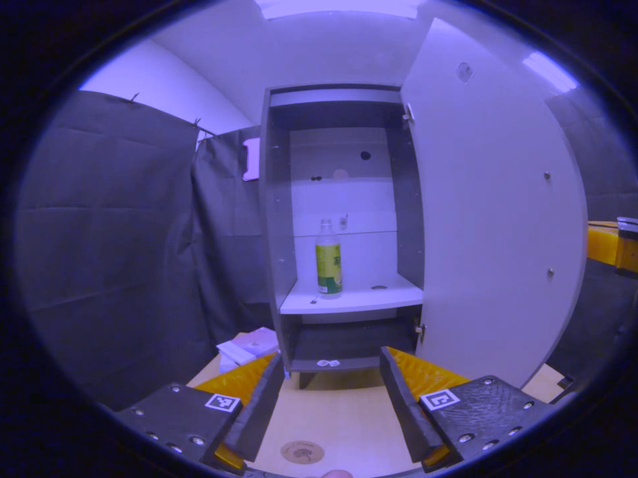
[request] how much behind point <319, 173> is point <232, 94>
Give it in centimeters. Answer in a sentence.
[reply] Seen from the camera, point <232, 94> lies further off than point <319, 173> by about 115.5 centimetres.
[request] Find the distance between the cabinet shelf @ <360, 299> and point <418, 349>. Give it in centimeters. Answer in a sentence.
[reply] The segment joining the cabinet shelf @ <360, 299> and point <418, 349> has a length of 24.5 centimetres.
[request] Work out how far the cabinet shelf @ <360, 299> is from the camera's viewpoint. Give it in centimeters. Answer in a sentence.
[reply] The distance from the camera to the cabinet shelf @ <360, 299> comes out to 52.6 centimetres.
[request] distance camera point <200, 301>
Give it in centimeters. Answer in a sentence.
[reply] Point <200, 301> appears at a camera distance of 108.1 centimetres.
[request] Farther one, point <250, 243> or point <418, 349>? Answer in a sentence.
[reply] Comparing how far point <250, 243> and point <418, 349> are from the camera, the farther is point <250, 243>.
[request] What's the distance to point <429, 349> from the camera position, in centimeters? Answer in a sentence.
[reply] Measured from the camera, point <429, 349> is 40.5 centimetres away.
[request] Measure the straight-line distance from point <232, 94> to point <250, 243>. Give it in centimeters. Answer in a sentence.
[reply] The actual distance between point <232, 94> and point <250, 243> is close to 236.1 centimetres.
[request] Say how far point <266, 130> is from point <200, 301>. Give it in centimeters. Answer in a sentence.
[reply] In the real scene, point <266, 130> and point <200, 301> are separated by 111.9 centimetres, point to point.
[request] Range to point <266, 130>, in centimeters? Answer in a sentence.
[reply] Point <266, 130> has a depth from the camera of 45.9 centimetres.
